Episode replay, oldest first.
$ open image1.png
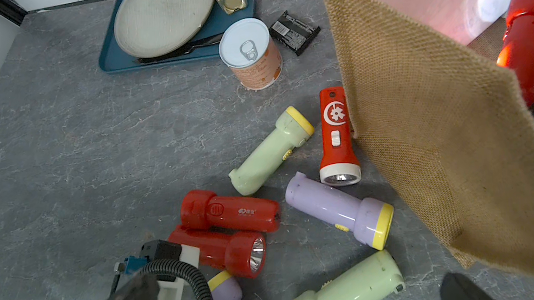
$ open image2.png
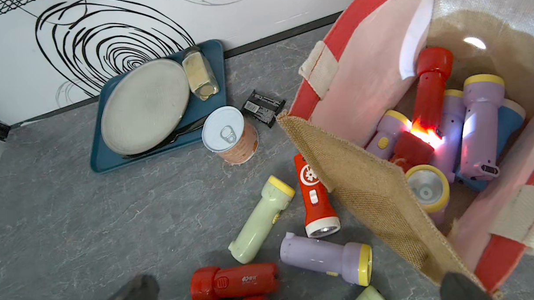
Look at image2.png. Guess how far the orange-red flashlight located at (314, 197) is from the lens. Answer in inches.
Around 16.2 in.

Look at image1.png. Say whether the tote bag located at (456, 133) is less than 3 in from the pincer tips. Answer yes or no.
No

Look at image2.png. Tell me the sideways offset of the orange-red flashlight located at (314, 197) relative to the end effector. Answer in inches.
That's 0.7 in right.

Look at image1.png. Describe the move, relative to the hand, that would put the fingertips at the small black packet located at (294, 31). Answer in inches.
0.5 in left, 0.1 in up and 15.7 in forward, relative to the hand.

